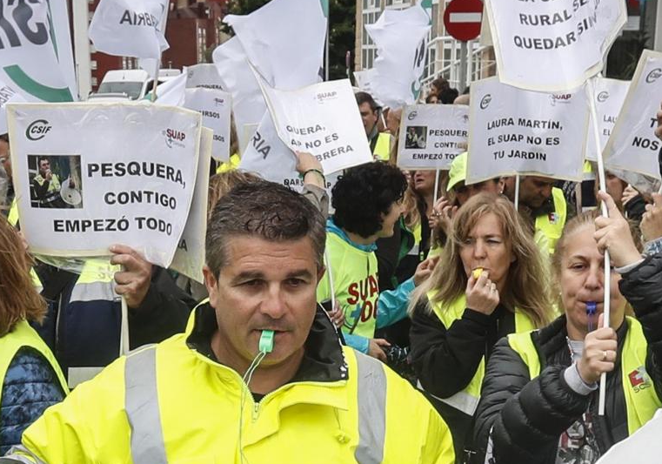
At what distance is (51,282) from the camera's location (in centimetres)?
414

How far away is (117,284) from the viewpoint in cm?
342

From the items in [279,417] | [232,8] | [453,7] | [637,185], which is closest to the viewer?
[279,417]

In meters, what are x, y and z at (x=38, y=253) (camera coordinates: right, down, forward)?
(-1.05, 0.08, 3.41)

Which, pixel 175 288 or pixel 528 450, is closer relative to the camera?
pixel 528 450

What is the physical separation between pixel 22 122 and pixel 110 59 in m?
49.8

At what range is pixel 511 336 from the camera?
3.34m

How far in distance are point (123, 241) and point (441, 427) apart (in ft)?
5.14

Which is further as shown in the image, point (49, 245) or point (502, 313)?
point (502, 313)

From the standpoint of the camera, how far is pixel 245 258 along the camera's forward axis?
7.62ft

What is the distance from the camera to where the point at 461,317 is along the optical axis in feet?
12.5

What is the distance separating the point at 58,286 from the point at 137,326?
2.10 feet

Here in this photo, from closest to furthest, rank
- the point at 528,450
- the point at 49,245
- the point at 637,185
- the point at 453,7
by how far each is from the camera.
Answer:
the point at 528,450 < the point at 49,245 < the point at 637,185 < the point at 453,7

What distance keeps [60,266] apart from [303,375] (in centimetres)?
158

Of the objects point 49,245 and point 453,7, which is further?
point 453,7

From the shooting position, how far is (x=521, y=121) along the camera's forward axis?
6047 millimetres

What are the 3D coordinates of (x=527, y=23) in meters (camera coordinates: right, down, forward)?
(0.83, -0.88, 4.19)

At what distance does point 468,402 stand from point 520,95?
9.16ft

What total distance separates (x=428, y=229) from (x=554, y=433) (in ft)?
16.1

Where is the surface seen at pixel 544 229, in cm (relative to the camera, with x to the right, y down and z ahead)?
(137, -1, 628)

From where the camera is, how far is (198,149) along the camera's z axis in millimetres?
3515

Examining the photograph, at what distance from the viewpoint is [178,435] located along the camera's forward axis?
2167 millimetres

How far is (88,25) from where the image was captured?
7.26m
